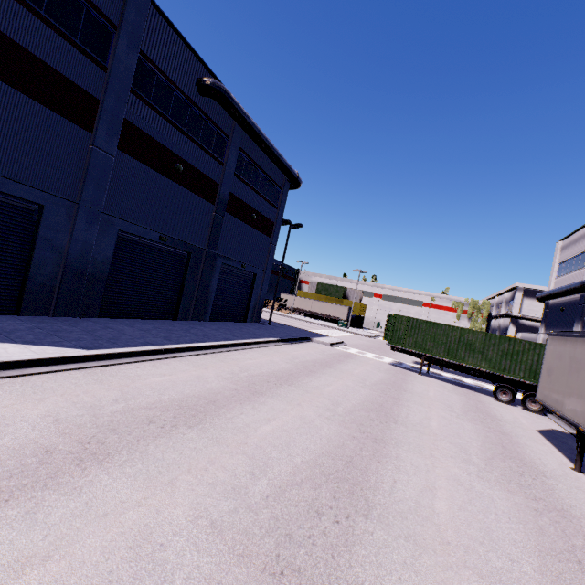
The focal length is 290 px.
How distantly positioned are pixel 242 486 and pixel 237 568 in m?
1.39

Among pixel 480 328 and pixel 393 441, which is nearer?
pixel 393 441

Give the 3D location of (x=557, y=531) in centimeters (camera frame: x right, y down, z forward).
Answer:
(482, 436, 533)

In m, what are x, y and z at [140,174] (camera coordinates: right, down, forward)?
(-7.64, -5.94, 14.68)

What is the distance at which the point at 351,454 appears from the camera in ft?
21.4

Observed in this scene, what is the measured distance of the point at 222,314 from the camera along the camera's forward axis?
23.2m

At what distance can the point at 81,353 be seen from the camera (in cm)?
848

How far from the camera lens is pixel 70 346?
29.2ft

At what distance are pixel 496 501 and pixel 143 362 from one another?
1005cm

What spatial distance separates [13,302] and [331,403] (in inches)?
501

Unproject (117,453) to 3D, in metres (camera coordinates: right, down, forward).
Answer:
(-2.90, 2.67, 4.84)

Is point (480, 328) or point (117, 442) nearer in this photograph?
point (117, 442)

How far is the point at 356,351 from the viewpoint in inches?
954

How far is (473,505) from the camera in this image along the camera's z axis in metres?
5.57

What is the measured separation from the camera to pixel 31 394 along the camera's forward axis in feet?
20.2

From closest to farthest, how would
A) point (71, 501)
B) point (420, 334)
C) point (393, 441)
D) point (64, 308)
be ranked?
1. point (71, 501)
2. point (393, 441)
3. point (64, 308)
4. point (420, 334)

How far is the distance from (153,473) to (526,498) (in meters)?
7.55

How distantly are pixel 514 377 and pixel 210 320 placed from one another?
19436mm

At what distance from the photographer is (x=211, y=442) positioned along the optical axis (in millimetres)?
5785

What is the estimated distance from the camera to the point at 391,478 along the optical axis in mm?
5910

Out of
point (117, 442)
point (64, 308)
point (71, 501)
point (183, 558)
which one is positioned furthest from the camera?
point (64, 308)

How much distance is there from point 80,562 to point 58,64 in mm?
15443
